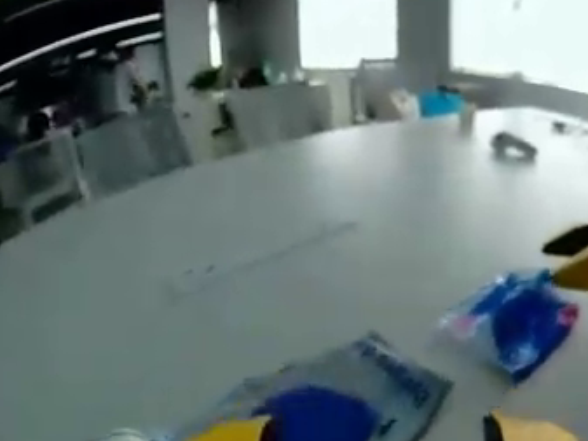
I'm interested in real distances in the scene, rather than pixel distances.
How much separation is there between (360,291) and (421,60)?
289.7 cm

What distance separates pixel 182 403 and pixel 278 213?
0.386m

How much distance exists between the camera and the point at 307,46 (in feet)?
13.351

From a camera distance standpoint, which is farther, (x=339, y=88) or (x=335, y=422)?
(x=339, y=88)

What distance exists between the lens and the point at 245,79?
10.844 ft

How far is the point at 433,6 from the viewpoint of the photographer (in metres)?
2.444

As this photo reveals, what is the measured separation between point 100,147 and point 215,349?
1.247m

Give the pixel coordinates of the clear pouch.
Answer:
(327, 419)

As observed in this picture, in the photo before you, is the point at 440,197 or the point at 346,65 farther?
the point at 346,65

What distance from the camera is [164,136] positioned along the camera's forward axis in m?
1.447

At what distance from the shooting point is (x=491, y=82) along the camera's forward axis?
7.328ft

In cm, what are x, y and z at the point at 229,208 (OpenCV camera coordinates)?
(-12.1, -2.4, 68.5)

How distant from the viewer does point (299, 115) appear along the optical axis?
167.1 centimetres

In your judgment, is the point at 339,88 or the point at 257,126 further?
the point at 339,88

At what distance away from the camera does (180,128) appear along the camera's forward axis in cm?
147.8

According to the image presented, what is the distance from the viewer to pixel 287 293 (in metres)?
0.421

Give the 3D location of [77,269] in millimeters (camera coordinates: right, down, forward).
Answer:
(-381, 70, 561)

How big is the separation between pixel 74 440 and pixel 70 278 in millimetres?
342
